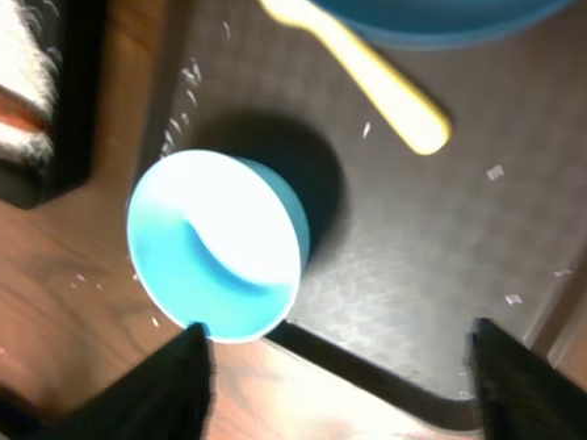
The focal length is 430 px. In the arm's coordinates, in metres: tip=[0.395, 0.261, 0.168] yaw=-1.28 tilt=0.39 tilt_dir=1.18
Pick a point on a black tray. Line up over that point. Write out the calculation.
Black tray: at (451, 244)
Going straight down, the gripper lands at: (422, 209)
Offset right in the image ≈ 0.018 m
Offset up in the image ≈ -0.021 m
Image right, in the arm's axes = (cos(yaw), sin(yaw)) = (cos(-1.28), sin(-1.28)) = (0.287, -0.958)
Image up, in the arm's axes = (-sin(yaw), cos(yaw)) = (0.958, 0.287)
Move = offset right · image right + offset up · image up = 0.018 · (0.287, -0.958) + (-0.021) · (0.958, 0.287) = (-0.015, -0.023) m
Goal = tip + move = (0.395, 0.261) + (-0.015, -0.023) = (0.380, 0.238) m
Distance to move = √((-0.015)² + (-0.023)²) = 0.027 m
Already lined up (within 0.02 m)? 0.027 ≥ 0.02, so no
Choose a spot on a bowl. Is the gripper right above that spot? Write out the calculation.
Bowl: at (218, 229)
Going straight down, the gripper lands at: (422, 209)
Offset right in the image ≈ -0.143 m
Offset up in the image ≈ -0.024 m
Image right, in the arm's axes = (cos(yaw), sin(yaw)) = (cos(-1.28), sin(-1.28)) = (0.287, -0.958)
Image up, in the arm's axes = (-sin(yaw), cos(yaw)) = (0.958, 0.287)
Move = offset right · image right + offset up · image up = -0.143 · (0.287, -0.958) + (-0.024) · (0.958, 0.287) = (-0.064, 0.130) m
Goal = tip + move = (0.395, 0.261) + (-0.064, 0.130) = (0.331, 0.391) m
Distance to move = √((-0.064)² + 0.130²) = 0.145 m
Lined up (within 0.02 m)? 0.145 ≥ 0.02, so no
